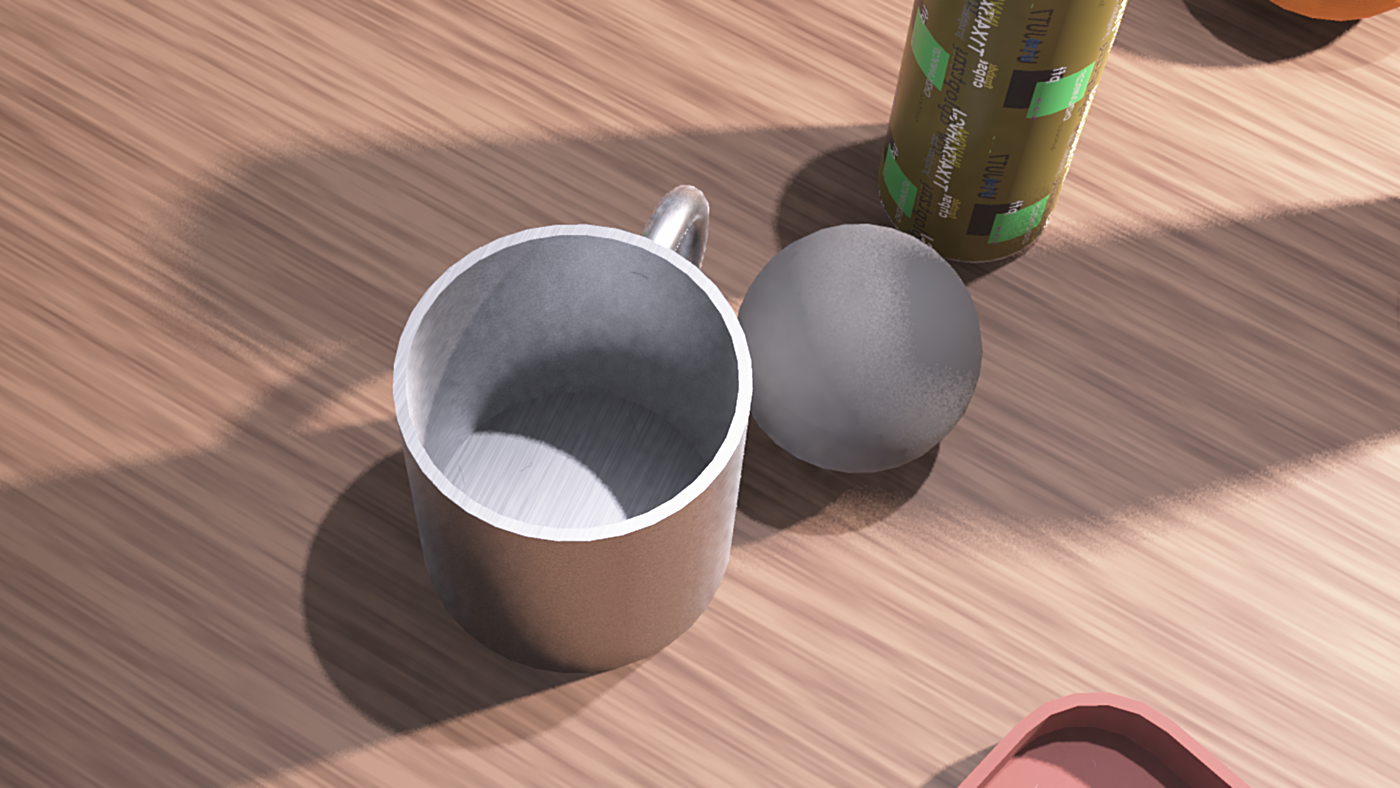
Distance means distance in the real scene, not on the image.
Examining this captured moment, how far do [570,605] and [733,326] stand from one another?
0.258 feet

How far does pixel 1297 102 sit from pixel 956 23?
172mm

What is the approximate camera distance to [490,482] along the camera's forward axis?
1.872 feet

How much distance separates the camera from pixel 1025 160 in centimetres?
56.4

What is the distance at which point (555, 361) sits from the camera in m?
0.568

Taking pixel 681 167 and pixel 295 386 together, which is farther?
pixel 681 167

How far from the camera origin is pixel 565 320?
1.800ft

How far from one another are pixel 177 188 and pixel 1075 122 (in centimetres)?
26.1

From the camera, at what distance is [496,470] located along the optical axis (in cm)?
57.2

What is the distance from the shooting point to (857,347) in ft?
1.731

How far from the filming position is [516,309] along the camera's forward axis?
1.761 feet

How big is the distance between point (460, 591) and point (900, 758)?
122 mm

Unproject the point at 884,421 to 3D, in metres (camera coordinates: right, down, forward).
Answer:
(0.047, 0.007, 0.534)

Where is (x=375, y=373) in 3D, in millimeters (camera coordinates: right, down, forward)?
(-92, -6, 589)

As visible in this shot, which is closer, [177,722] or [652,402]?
[177,722]

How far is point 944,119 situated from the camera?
556 millimetres

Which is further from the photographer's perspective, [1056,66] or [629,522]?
[1056,66]
